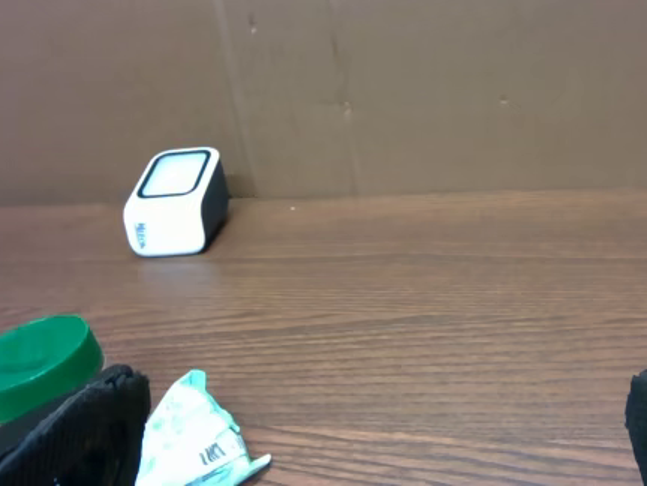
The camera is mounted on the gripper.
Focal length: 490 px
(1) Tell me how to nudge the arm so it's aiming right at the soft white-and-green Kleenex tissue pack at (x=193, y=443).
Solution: left by 118 millimetres, down by 164 millimetres
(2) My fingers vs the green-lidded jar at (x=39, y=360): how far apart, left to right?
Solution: left by 204 millimetres
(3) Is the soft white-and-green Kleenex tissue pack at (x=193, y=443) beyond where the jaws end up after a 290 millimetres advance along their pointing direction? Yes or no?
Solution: no
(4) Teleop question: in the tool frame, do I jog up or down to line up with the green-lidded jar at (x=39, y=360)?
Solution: down
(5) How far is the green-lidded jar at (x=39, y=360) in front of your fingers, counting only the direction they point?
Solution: roughly 140 millimetres
